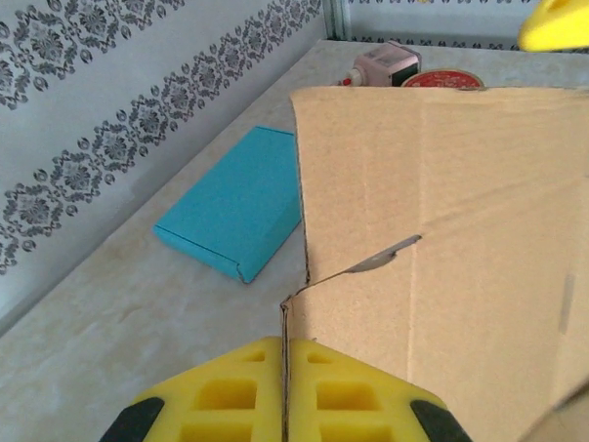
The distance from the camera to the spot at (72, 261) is 469 millimeters.
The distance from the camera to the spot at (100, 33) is 423 millimeters.
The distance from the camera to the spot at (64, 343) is 375 millimeters.
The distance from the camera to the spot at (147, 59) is 479 millimeters.
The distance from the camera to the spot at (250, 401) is 72 millimeters.
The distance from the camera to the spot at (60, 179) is 433 millimeters.
